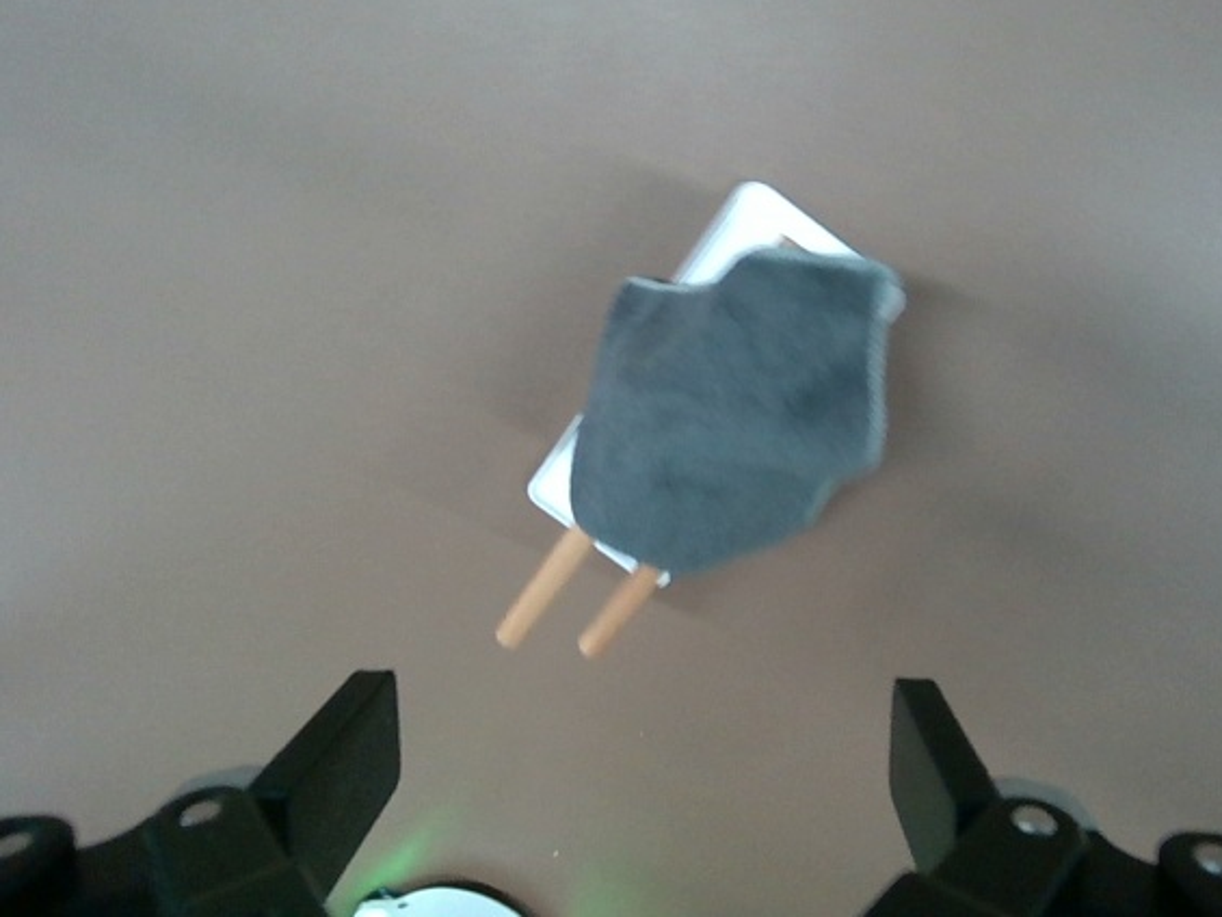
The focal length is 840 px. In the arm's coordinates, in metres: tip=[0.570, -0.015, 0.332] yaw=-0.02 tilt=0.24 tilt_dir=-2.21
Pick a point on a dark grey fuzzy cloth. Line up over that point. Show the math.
Dark grey fuzzy cloth: at (738, 388)
Going straight down, the gripper lands at: (740, 421)
Error right in the image ≈ 0.000 m
Error up in the image ≈ 0.015 m
Image right, in the arm's axes = (cos(yaw), sin(yaw)) = (cos(-0.02), sin(-0.02)) = (1.000, -0.020)
Image up, in the arm's axes = (-sin(yaw), cos(yaw)) = (0.020, 1.000)
Move = error right · image right + error up · image up = 0.000 · (1.000, -0.020) + 0.015 · (0.020, 1.000) = (0.000, 0.015) m
Goal = tip + move = (0.570, -0.015) + (0.000, 0.015) = (0.570, 0.000) m
Distance to move = √(0.000² + 0.015²) = 0.015 m
Lined up before moving (within 0.02 m)? 0.015 < 0.02, so yes
